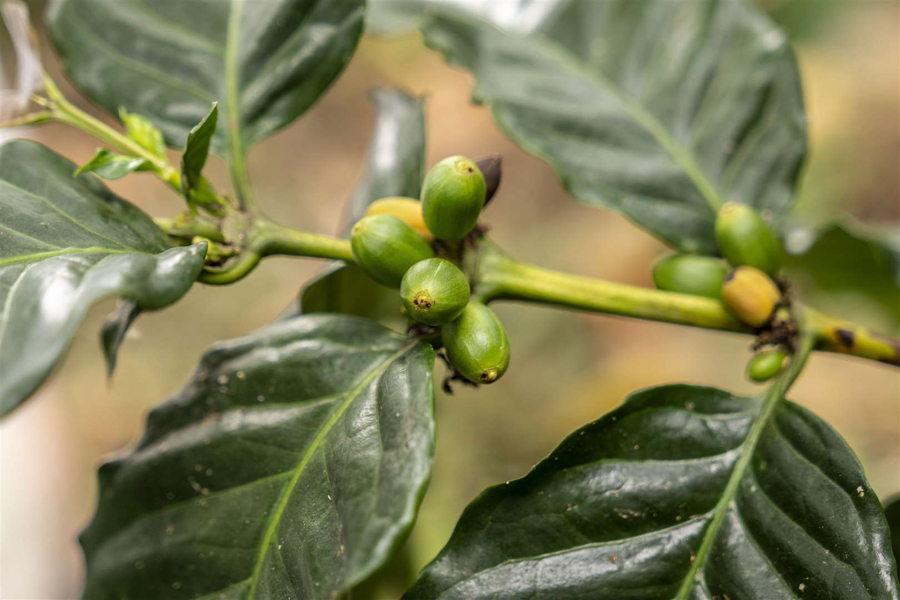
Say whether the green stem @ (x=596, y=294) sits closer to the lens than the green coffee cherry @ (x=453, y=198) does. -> nope
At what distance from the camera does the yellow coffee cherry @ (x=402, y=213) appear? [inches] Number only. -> 6.4
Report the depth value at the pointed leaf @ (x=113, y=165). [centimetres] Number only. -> 15.1
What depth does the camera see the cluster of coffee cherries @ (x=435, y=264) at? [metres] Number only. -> 0.142
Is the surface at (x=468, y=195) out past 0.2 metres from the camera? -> nope
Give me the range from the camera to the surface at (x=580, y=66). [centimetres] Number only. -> 21.9
